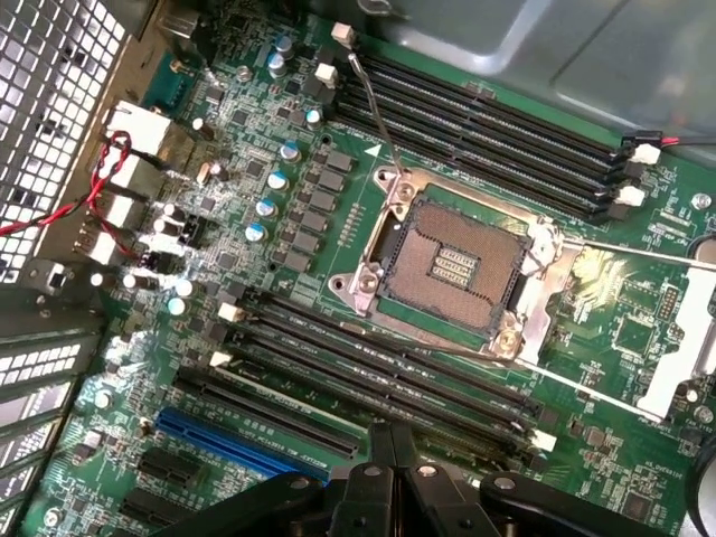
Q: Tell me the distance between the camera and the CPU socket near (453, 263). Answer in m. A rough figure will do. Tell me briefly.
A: Estimated at 0.21 meters.
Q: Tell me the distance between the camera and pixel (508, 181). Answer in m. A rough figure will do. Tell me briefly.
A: Estimated at 0.21 meters.
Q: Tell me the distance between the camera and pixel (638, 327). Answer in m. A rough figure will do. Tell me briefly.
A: Estimated at 0.21 meters.
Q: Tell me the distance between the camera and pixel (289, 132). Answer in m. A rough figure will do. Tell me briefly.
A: Estimated at 0.21 meters.
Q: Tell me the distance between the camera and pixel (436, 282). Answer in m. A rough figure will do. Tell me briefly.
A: Estimated at 0.21 meters.
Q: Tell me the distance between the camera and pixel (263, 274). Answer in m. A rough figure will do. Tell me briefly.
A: Estimated at 0.21 meters.
